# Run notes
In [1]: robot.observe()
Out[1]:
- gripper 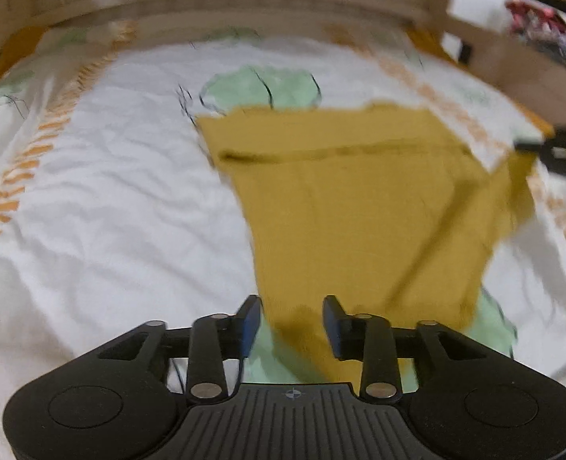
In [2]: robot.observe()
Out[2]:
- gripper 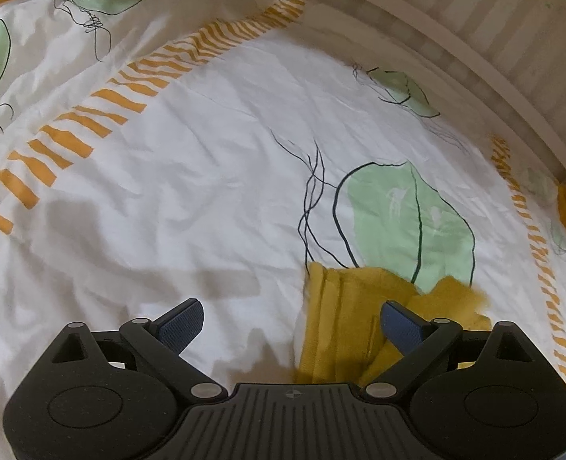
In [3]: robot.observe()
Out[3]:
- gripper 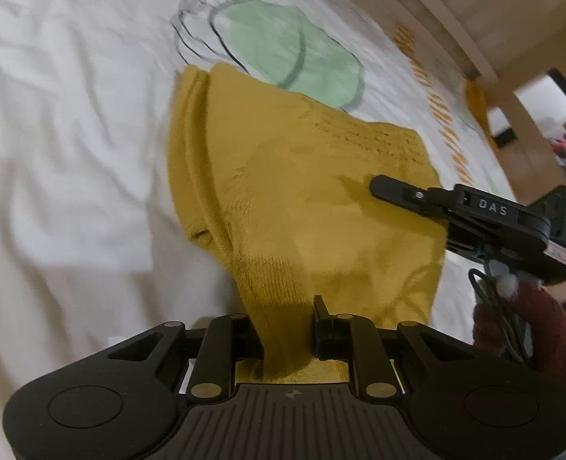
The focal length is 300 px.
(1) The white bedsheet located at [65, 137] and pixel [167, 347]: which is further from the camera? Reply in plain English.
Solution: The white bedsheet located at [65, 137] is the farther one.
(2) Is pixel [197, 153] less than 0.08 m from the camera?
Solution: Nope
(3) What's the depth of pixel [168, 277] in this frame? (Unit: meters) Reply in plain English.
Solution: Roughly 0.141 m from the viewpoint.
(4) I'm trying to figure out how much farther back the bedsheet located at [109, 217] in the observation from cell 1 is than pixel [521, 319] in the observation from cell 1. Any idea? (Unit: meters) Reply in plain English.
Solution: About 0.061 m.
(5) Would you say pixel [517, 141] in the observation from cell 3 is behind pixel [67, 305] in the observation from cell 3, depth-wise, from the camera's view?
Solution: Yep
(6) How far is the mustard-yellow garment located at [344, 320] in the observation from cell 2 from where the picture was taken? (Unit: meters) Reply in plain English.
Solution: I'd say 0.235 m.
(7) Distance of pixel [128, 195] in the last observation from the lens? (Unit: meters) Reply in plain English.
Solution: The camera is 0.144 m from pixel [128, 195] in the last observation.
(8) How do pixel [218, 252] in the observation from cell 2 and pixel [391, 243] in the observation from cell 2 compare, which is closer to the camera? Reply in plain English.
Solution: Pixel [218, 252] in the observation from cell 2 is nearer.
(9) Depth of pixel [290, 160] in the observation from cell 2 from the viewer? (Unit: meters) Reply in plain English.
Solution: Approximately 0.337 m.
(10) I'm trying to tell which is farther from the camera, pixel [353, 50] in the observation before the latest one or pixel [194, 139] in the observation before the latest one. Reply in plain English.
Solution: I think pixel [353, 50] in the observation before the latest one.
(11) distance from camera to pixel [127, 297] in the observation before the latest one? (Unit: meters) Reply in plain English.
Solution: Maybe 0.183 m.
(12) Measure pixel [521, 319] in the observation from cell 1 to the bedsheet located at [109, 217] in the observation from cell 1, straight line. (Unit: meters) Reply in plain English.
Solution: They're about 0.403 m apart.
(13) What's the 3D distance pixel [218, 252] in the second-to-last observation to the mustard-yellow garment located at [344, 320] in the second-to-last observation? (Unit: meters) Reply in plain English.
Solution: Best guess: 0.118 m.
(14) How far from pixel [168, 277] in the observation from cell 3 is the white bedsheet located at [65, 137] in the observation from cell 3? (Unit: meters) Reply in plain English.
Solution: Estimated: 0.104 m.
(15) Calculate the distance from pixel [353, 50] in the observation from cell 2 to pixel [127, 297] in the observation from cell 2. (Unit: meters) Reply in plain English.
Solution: The distance is about 0.833 m.
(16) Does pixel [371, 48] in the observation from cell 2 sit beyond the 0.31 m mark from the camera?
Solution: Yep
